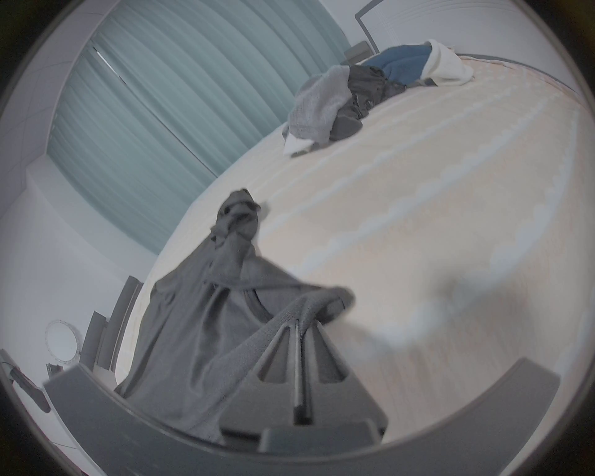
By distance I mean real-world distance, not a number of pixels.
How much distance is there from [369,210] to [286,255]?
0.086m

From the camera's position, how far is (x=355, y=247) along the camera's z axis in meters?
0.117

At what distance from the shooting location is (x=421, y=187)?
0.354ft

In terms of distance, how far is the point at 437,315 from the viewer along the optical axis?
6.1 centimetres

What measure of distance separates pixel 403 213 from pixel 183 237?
27.56 inches

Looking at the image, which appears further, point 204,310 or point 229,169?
point 229,169

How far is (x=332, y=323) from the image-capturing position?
0.090m

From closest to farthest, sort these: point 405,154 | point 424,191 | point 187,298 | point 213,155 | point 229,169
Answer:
point 424,191 < point 405,154 < point 187,298 < point 229,169 < point 213,155

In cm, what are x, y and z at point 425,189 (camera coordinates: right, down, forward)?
(10.4, -3.9, 10.5)

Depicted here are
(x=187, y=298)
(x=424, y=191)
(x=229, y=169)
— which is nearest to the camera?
(x=424, y=191)

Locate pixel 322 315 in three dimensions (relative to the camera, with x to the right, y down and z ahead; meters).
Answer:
(0.016, 0.047, 0.092)

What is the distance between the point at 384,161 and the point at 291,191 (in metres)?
0.129

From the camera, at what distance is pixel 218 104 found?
0.996m

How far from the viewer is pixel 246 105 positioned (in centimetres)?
105.1

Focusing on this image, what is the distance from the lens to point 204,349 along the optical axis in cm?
12.6

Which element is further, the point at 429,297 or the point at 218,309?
the point at 218,309

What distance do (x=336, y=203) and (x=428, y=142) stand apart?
13.0cm

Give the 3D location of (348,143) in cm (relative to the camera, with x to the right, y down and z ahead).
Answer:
(8.2, -15.1, 22.5)

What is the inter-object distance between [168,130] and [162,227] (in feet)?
3.873

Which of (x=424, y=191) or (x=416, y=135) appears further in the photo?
(x=416, y=135)

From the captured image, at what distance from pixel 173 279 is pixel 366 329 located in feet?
1.206

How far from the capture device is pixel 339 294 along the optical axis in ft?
0.310

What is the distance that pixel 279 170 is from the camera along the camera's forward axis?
317 mm
